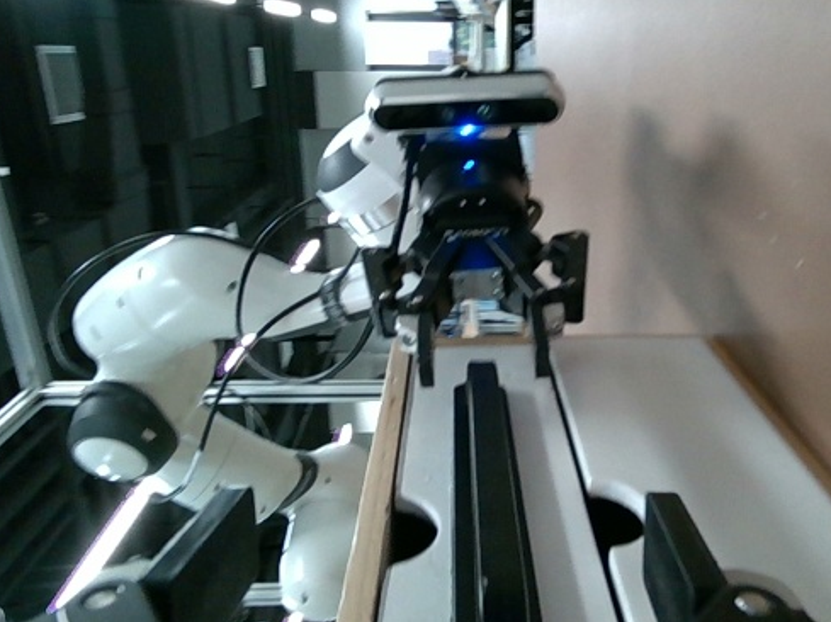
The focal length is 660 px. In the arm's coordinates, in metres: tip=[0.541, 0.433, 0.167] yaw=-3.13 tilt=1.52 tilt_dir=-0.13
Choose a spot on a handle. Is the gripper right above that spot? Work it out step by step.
Handle: at (497, 500)
Going straight down, the gripper lands: right of the picture
Offset right in the picture ~ -0.050 m
Offset up in the picture ~ -0.016 m
Picture right, in the arm's axes = (cos(yaw), sin(yaw)) = (cos(-3.13), sin(-3.13)) = (-1.000, -0.012)
Picture up, in the arm's axes = (-sin(yaw), cos(yaw)) = (0.012, -1.000)
Move = offset right * picture right + offset up * picture up = -0.050 * (-1.000, -0.012) + (-0.016) * (0.012, -1.000) = (0.050, 0.017) m
Target = tip + move = (0.541, 0.433) + (0.050, 0.017) = (0.591, 0.450) m
Distance to move = sqrt(0.050**2 + 0.017**2) = 0.053 m
Lined up (within 0.02 m)? 0.053 >= 0.02, so no
